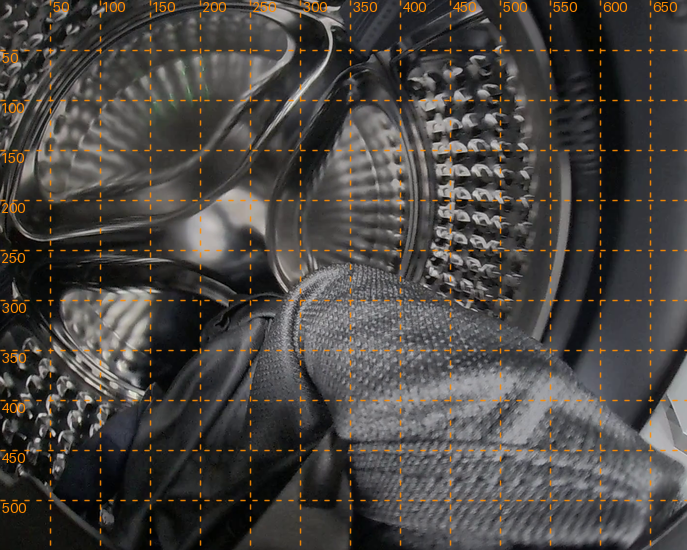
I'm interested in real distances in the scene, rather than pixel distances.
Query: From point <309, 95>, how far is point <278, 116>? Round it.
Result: 4 cm
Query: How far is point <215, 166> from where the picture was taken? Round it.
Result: 20 cm
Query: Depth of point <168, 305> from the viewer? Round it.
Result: 24 cm
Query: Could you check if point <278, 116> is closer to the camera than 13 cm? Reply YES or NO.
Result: NO
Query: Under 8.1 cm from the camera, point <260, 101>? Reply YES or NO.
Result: NO
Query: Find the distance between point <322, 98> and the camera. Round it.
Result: 22 cm
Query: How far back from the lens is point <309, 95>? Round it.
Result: 22 cm
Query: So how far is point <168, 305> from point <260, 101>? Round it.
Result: 22 cm
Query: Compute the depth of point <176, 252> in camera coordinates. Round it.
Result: 21 cm
